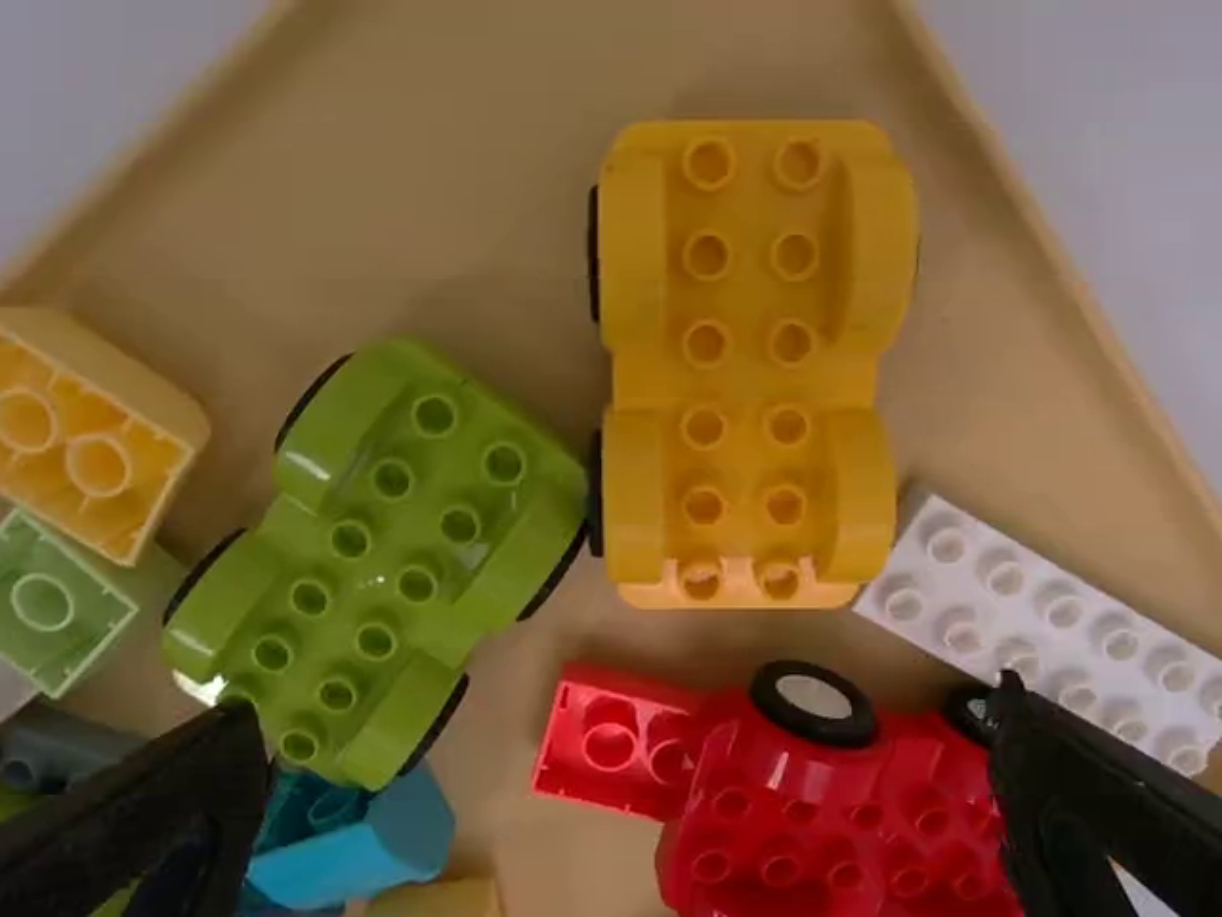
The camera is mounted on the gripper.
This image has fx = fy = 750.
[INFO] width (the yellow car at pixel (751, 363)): 51 millimetres.
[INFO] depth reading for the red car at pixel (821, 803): 147 millimetres.
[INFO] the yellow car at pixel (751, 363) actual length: 94 millimetres.
